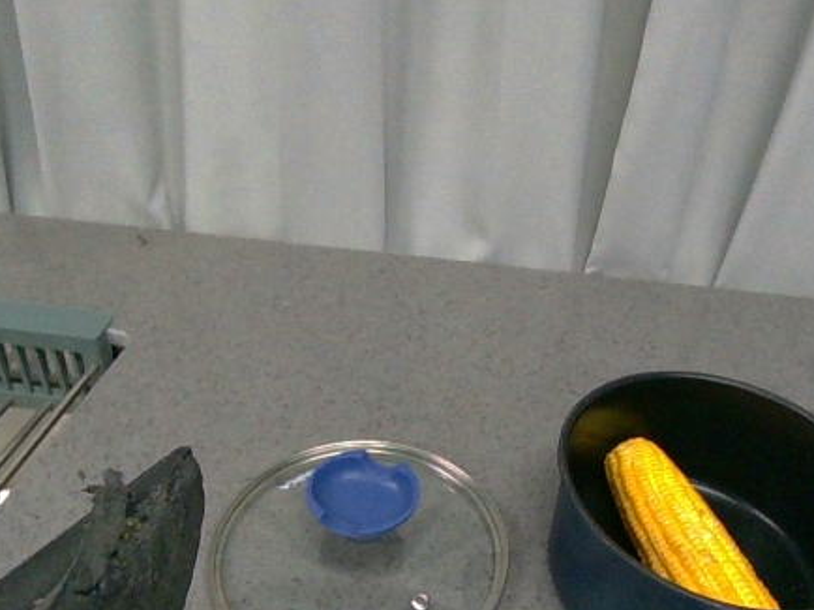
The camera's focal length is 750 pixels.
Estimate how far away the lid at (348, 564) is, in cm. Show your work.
Actual size ≈ 16.5 cm
Edge pixels: (211, 564), (507, 564)
Size in the image = 507 - 211 = 296 px
Distance from the camera = focal length · actual size / size in the image = 750 · 16.5 / 296 = 41.8 cm
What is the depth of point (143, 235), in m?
0.744
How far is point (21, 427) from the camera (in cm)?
60.7
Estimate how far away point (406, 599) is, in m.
0.405
